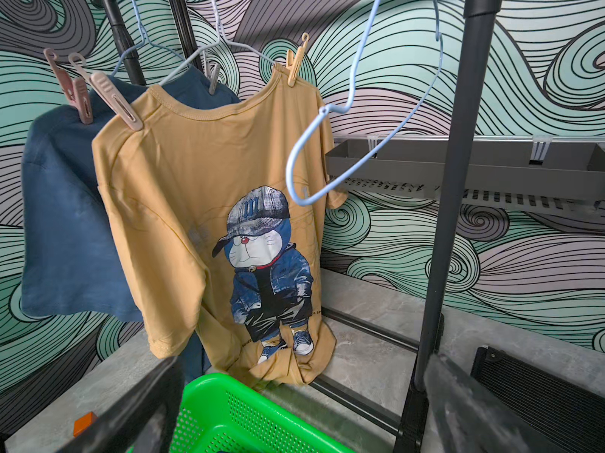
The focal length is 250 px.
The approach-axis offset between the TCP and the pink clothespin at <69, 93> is 0.277 metres.
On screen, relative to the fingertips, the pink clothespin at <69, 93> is higher.
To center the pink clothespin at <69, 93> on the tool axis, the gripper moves 0.284 metres left and 0.083 metres up.
